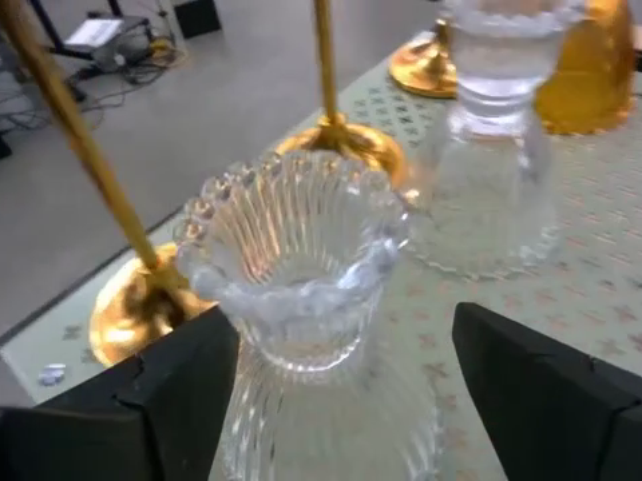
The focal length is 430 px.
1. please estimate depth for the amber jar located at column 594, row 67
8.4 inches
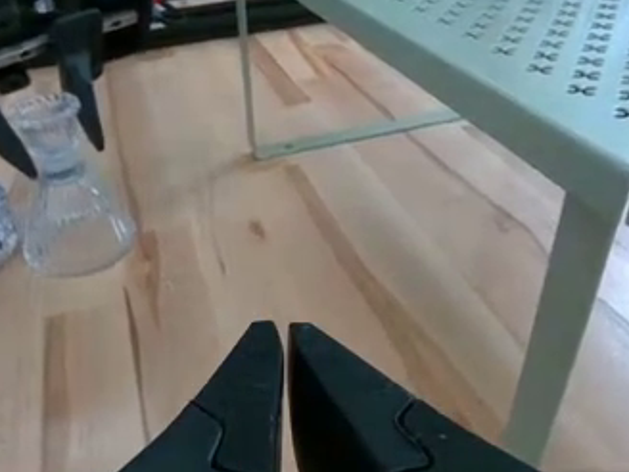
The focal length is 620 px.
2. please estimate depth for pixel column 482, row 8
8.8 inches
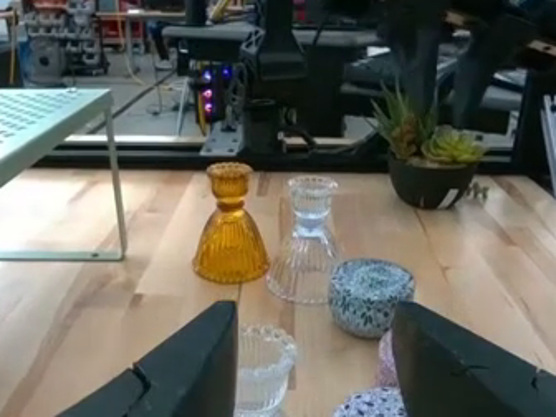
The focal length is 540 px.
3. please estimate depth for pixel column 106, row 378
13.0 inches
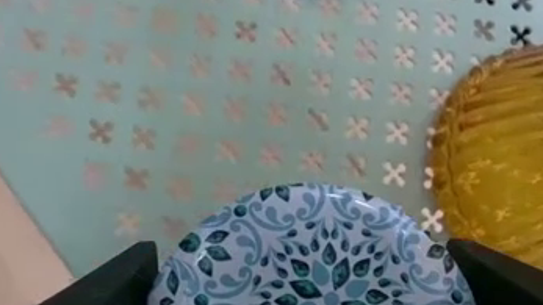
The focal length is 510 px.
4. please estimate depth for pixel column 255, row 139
5.3 inches
